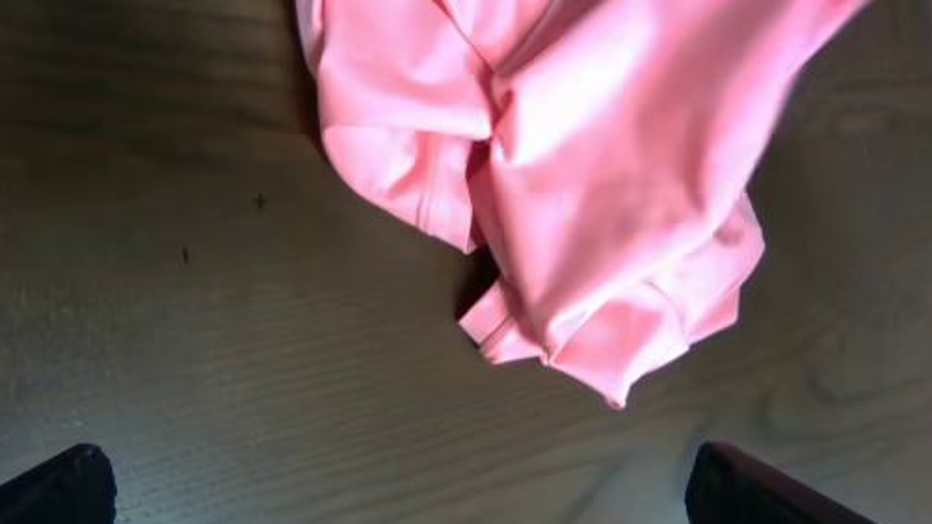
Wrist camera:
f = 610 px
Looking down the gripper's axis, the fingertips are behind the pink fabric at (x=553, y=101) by 19.3 cm.
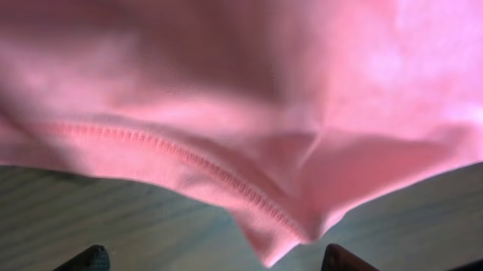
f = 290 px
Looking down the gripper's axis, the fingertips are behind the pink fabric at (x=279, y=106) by 2.6 cm.
